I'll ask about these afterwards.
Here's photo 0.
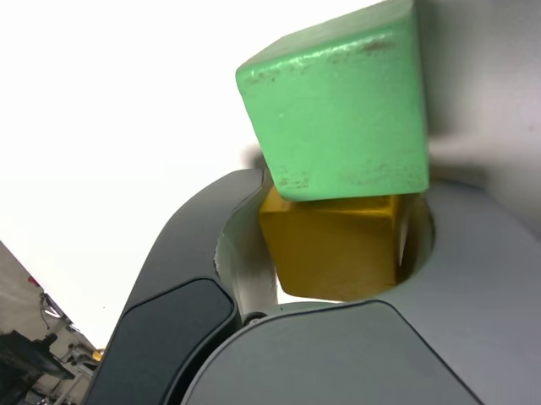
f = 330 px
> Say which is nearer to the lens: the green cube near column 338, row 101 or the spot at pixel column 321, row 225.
green cube near column 338, row 101
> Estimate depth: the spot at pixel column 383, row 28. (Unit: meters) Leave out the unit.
0.064
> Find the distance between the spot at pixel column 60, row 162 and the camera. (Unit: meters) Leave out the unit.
0.196
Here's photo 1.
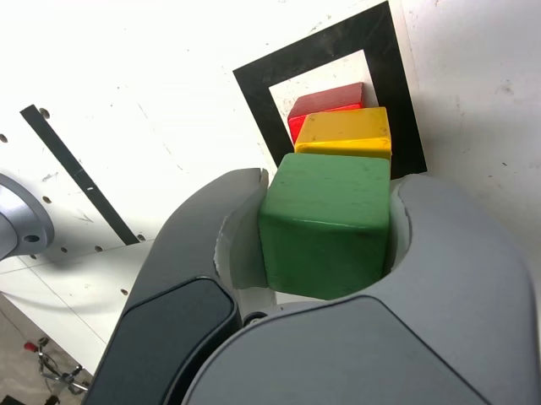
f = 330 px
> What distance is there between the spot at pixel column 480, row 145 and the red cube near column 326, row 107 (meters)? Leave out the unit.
0.103
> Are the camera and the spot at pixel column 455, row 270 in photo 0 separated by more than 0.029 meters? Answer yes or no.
yes
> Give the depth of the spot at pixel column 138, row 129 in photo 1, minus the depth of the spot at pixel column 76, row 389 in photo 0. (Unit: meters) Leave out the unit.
-2.935
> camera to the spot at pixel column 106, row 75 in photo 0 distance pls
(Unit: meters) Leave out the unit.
0.144
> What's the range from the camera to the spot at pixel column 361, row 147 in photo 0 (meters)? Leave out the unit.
0.080
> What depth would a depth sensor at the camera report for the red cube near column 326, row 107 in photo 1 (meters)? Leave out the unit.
0.177
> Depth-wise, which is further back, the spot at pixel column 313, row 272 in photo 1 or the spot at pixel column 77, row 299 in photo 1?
spot at pixel column 77, row 299 in photo 1
